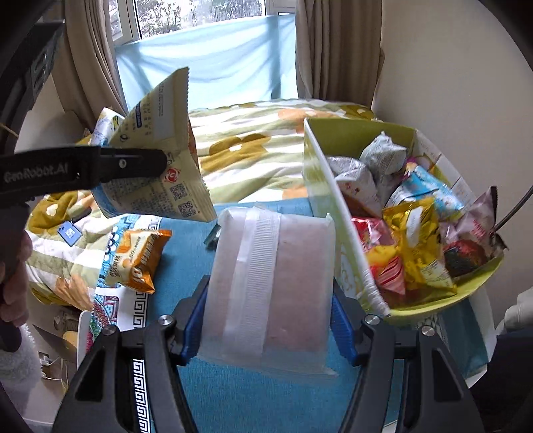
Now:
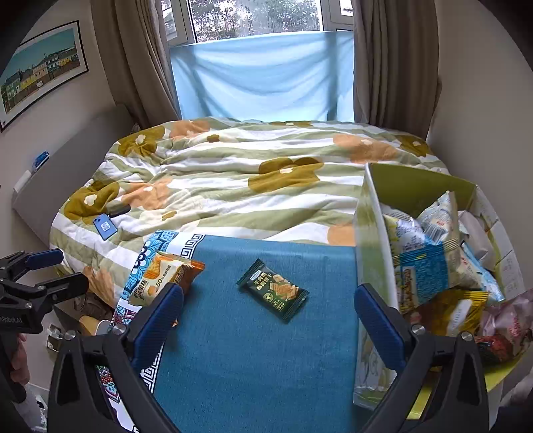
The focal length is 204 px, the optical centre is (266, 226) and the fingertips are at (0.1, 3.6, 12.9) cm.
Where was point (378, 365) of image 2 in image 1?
[349, 279]
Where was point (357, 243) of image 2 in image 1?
[310, 195]
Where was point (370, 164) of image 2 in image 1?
[308, 119]
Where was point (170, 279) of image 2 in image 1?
[141, 249]
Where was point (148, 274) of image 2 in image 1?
[120, 249]
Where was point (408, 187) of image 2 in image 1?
[347, 135]
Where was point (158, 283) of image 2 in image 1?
[130, 254]
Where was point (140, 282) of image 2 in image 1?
[114, 259]
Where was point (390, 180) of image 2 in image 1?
[329, 131]
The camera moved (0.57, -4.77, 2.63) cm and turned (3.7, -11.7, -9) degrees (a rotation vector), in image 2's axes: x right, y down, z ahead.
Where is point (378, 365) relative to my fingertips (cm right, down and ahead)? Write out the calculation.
Same point in image 1: (349, 279)
Lens distortion: too large to triangulate
Depth ≈ 12.5 cm
Right of the camera ≈ 9.6 cm
Down from the camera ≈ 12.0 cm
Offset = (right, down, depth) - fingertips = (9.6, 12.0, 12.5) - (0.1, 3.6, 12.9) = (9.5, 8.4, -0.4) cm
Between the fingers? no
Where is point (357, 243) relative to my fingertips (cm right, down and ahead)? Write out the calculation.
Same point in image 1: (310, 195)
Lens distortion: too large to triangulate
Depth ≈ 27.6 cm
Right of the camera ≈ 13.3 cm
Down from the camera ≈ 2.6 cm
Offset = (right, down, depth) - fingertips = (13.3, 2.6, 27.6) - (0.1, 3.6, 12.9) = (13.2, -1.0, 14.7) cm
Between the fingers? no
